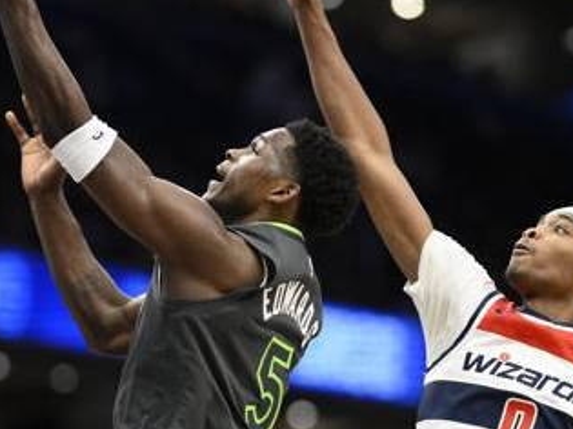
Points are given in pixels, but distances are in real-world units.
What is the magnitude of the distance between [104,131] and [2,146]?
28096 mm

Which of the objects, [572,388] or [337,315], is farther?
[337,315]

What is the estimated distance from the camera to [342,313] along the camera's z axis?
3869cm

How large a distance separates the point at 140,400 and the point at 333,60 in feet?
6.03

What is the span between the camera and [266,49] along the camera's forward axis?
149ft

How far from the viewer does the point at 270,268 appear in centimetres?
980

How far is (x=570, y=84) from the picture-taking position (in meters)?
58.2

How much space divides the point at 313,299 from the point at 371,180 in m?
0.64

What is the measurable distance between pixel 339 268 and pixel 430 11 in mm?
16549

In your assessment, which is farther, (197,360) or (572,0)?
(572,0)

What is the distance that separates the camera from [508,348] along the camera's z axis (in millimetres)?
10495

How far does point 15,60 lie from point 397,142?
3700 centimetres

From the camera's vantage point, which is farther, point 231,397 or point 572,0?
point 572,0

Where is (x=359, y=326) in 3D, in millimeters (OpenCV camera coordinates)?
(703, 1081, 38847)

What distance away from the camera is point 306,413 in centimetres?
4497

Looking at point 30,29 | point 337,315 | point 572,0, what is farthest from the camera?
point 572,0

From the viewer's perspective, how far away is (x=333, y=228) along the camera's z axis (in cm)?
1045

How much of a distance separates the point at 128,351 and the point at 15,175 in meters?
27.1

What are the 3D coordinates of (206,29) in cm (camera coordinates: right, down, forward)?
(-89, -205, 4456)

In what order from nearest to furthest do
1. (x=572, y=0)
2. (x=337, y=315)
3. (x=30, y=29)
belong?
(x=30, y=29)
(x=337, y=315)
(x=572, y=0)

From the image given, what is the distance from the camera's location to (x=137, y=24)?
4349 cm

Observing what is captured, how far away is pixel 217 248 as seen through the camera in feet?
31.3

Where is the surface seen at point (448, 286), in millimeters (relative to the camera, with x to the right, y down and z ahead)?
(433, 192, 10760)
